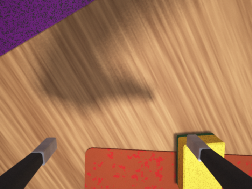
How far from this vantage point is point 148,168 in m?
0.257

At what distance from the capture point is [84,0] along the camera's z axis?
0.822m

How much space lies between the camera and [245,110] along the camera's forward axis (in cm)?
24.2

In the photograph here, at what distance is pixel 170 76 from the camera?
0.752 ft

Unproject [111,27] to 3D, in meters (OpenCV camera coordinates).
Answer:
(-0.020, -0.091, 0.214)

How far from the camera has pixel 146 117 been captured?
0.242 metres

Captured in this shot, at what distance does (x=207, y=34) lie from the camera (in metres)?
0.218

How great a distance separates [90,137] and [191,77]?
0.582ft

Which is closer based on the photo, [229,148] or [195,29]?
[195,29]

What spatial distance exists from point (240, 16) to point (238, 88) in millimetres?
99

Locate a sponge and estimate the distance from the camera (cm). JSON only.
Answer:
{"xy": [193, 168], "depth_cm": 22.1}

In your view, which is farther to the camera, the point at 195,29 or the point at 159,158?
the point at 159,158

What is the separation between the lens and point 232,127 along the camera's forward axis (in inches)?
9.74

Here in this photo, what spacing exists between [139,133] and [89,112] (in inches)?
3.30

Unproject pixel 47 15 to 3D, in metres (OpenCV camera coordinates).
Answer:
(-0.413, -0.414, 0.835)

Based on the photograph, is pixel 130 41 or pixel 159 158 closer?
pixel 130 41

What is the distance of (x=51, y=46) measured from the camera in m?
0.218

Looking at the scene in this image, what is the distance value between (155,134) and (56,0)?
0.891 meters
